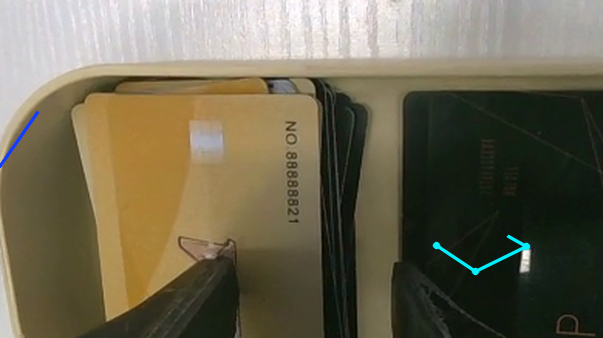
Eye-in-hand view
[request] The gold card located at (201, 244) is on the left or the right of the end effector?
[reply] left
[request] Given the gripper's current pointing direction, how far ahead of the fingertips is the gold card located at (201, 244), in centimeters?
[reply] 0.6cm
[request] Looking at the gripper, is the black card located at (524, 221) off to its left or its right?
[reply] right
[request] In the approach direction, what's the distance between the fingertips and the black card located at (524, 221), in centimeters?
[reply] 1.4cm
